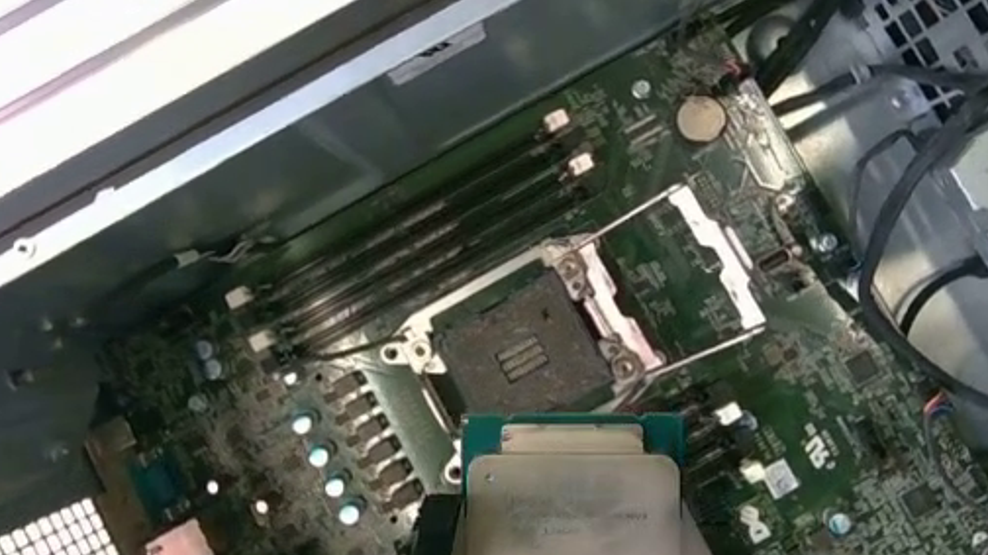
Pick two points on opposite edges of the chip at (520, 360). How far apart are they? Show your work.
Physical size: about 6.1 cm
Edges: (455, 396), (585, 325)
Apparent size = sqrt((585 - 455)^2 + (396 - 325)^2) = 148 px
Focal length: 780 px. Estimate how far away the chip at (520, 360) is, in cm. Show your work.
Distance = focal length * physical size / apparent size = 780 * 6.1 / 148 = 32.1 cm
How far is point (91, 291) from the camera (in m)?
0.26
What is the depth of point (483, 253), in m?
0.33
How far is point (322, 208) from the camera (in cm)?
32.6
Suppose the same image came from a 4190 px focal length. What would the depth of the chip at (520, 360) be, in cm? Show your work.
Distance = focal length * physical size / apparent size = 4190 * 6.1 / 148 = 172.7 cm
